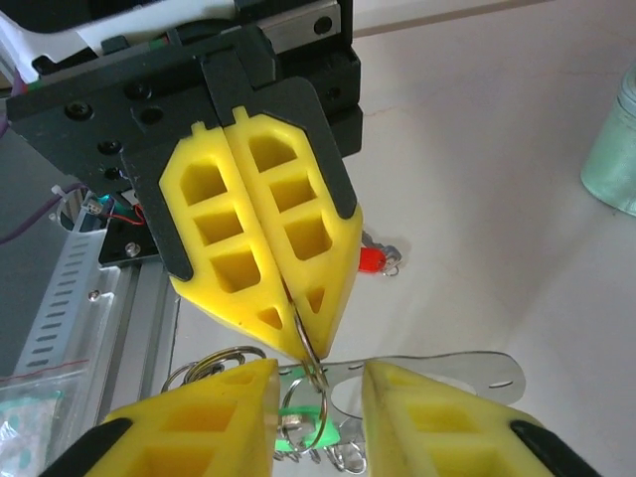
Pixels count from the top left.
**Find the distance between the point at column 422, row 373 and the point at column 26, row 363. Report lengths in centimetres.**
30.8 centimetres.

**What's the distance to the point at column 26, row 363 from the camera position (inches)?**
12.2 inches.

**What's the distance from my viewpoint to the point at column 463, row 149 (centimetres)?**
39.1 centimetres.

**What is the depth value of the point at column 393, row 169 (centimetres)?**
38.8 centimetres.

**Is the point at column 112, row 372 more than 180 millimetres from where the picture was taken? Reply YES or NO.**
YES.

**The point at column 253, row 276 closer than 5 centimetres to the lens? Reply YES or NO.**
NO.

